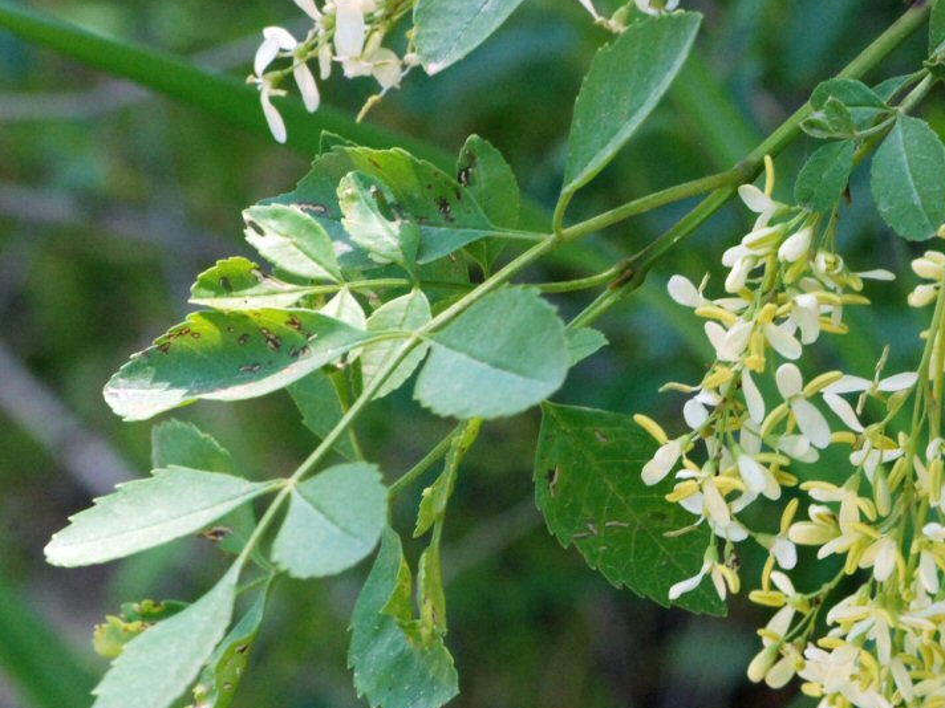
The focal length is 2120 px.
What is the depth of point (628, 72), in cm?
25.6
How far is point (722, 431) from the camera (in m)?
0.264
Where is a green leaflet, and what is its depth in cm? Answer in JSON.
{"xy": [227, 358], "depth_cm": 25.3}
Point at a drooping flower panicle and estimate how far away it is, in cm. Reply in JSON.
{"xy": [893, 511], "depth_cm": 27.1}
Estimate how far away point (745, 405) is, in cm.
26.9
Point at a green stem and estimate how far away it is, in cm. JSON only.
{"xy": [589, 227], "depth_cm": 25.5}
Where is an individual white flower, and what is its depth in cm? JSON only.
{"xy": [802, 407], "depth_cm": 26.5}
